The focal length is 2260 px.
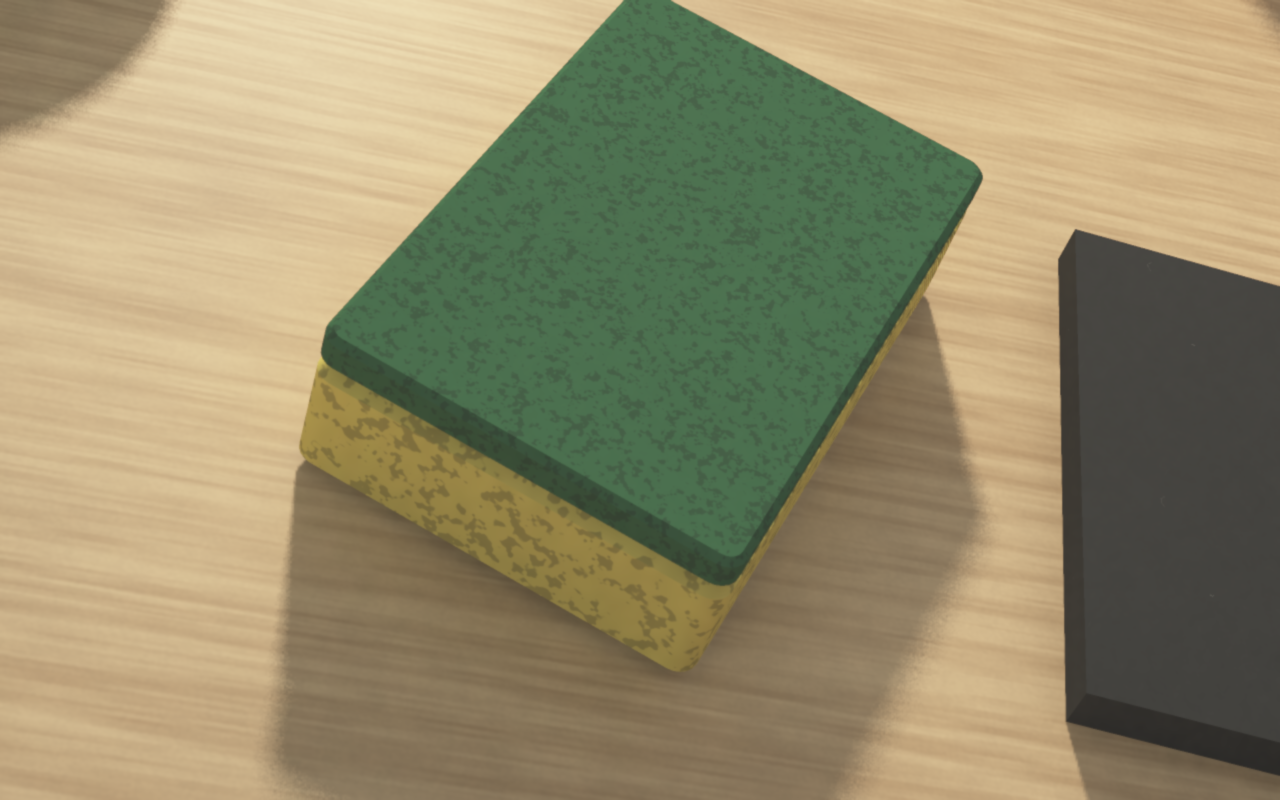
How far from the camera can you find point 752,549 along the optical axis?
28.8cm

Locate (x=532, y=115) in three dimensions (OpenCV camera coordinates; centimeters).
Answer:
(-1.6, -4.1, 33.0)

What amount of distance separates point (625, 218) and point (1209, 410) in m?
0.10

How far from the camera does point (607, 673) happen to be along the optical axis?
0.991 feet

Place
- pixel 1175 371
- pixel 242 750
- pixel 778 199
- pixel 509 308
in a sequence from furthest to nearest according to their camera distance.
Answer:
1. pixel 1175 371
2. pixel 778 199
3. pixel 509 308
4. pixel 242 750

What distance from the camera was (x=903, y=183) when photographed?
1.119 ft

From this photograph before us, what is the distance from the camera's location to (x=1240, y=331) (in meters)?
0.37

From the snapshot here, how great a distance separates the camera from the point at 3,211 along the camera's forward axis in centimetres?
32.7

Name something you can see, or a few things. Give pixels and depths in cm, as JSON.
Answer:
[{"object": "sponge", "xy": [638, 324], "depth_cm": 30.7}]

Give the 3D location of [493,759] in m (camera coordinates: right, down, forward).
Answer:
(-0.019, 0.046, 0.289)

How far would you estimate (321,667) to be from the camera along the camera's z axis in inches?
11.46

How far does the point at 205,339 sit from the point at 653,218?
0.217 feet

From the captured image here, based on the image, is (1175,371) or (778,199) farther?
(1175,371)

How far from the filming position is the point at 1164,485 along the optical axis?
0.34m

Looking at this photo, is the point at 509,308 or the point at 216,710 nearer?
the point at 216,710

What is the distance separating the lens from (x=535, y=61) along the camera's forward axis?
1.245 feet

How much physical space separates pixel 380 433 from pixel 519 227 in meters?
0.04

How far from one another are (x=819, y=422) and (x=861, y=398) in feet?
0.15
